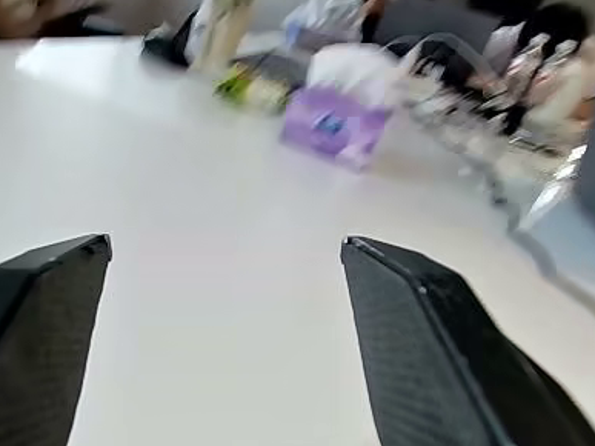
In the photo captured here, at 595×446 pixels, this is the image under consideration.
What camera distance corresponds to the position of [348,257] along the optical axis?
0.100m

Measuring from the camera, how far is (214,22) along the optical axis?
0.811 m

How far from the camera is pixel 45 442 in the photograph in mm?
66

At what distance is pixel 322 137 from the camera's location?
62.8 centimetres

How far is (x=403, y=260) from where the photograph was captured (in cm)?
7.9

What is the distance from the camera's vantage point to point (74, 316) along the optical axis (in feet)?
0.262

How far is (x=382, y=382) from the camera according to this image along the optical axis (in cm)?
8.2

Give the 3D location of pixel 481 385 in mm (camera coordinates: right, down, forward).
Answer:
(22, 19, 58)

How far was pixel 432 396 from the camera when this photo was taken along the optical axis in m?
0.064

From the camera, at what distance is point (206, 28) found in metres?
0.817
